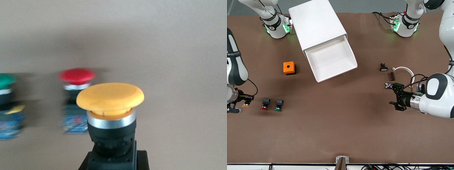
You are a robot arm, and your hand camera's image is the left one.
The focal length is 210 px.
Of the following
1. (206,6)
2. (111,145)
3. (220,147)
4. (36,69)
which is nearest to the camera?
(111,145)

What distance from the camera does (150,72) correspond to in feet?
0.911

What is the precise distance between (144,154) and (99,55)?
0.156 metres

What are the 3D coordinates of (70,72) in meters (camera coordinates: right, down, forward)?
(-0.054, -0.016, 0.268)

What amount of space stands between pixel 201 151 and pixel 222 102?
3.39 inches

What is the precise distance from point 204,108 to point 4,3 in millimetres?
295

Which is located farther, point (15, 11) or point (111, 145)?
point (15, 11)

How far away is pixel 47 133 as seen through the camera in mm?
307

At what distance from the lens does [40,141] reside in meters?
0.310

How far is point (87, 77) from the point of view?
25.7 cm

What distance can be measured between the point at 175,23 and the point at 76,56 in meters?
0.134

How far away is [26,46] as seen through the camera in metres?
0.269

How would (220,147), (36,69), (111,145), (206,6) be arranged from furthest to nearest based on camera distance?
(220,147)
(36,69)
(206,6)
(111,145)

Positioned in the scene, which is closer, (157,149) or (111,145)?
(111,145)

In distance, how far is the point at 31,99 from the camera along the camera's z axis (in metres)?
0.291

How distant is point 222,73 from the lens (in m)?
0.277

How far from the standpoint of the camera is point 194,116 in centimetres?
29.8

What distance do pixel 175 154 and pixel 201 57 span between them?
15.4 centimetres

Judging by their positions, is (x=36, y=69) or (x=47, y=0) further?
(x=36, y=69)

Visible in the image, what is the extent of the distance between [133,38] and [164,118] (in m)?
0.125

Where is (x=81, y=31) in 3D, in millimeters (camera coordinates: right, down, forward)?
(-40, -67, 263)

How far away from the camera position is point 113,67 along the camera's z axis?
0.907ft

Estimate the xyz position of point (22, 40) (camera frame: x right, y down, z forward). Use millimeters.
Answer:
(-112, -55, 267)
